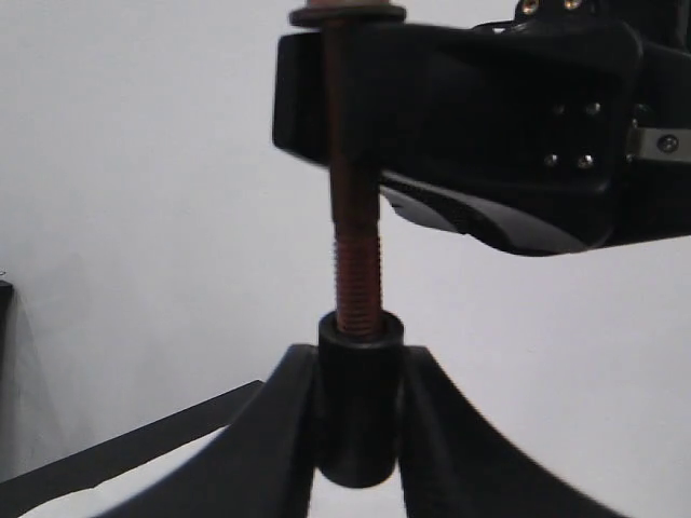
Need depth of the vertical bolt at (352, 260) from the camera.
Answer: about 10.3 cm
Need depth of the upright sleeve at (358, 411) from the camera.
Answer: about 10.4 cm
Need depth of pixel (421, 322) from the camera.
Answer: about 73.1 cm
Need depth of pixel (578, 171) from the camera.
Answer: about 11.7 cm
